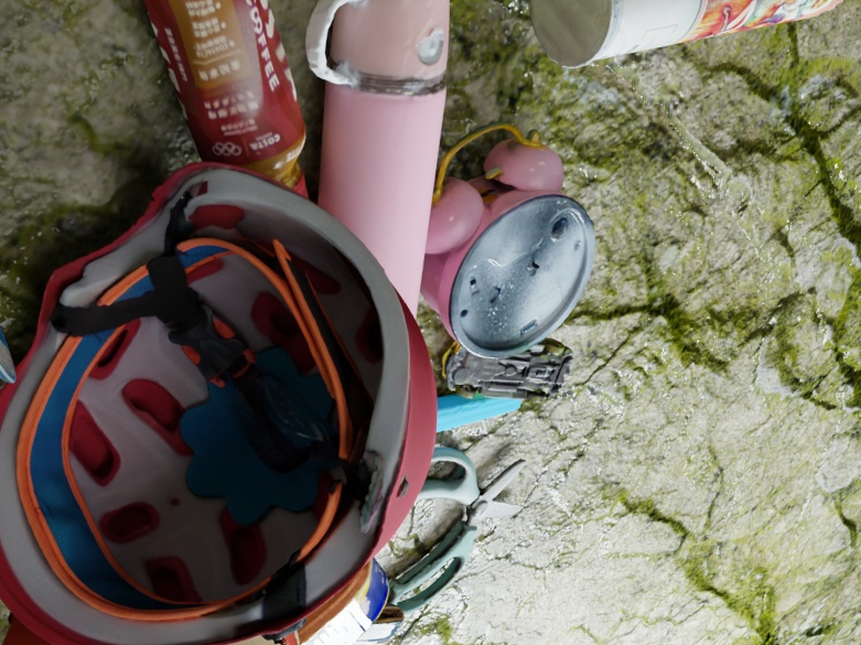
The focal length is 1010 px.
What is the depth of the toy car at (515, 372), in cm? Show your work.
Endpoints: (443, 375), (569, 366)
Real size ≈ 9.3 cm
Apparent size = √((569 − 443)² + (375 − 366)²) = 126 px
Depth = focal length × real size / apparent size = 1010 × 9.3 / 126 = 74.5 cm
